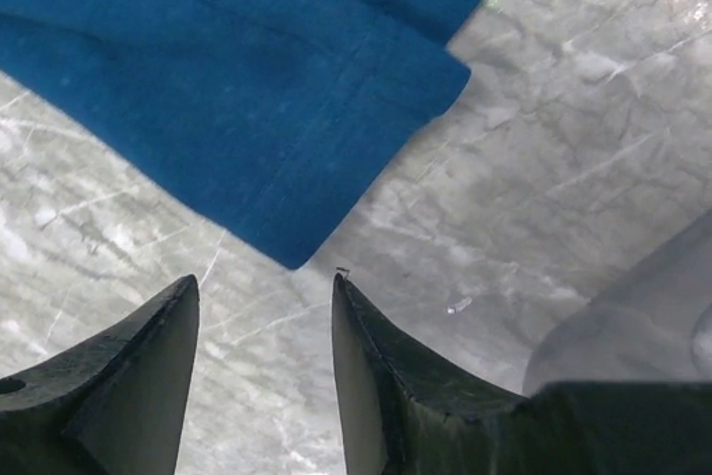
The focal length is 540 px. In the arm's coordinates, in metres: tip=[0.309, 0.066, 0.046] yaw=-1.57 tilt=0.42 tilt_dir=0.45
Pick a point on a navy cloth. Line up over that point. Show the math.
Navy cloth: at (245, 43)
Going straight down, the gripper lands at: (284, 235)
Error right in the picture ≈ -0.009 m
Error up in the picture ≈ 0.061 m
Picture right, in the arm's axes = (cos(yaw), sin(yaw)) = (cos(-1.57), sin(-1.57)) = (0.001, -1.000)
Picture up, in the arm's axes = (-sin(yaw), cos(yaw)) = (1.000, 0.001)
Move = error right * picture right + error up * picture up = -0.009 * (0.001, -1.000) + 0.061 * (1.000, 0.001) = (0.061, 0.009) m
Goal = tip + move = (0.309, 0.066) + (0.061, 0.009) = (0.370, 0.075) m
Distance to move = sqrt(0.061^2 + 0.009^2) = 0.062 m
Lined up to begin with (within 0.02 m)? 0.062 >= 0.02, so no
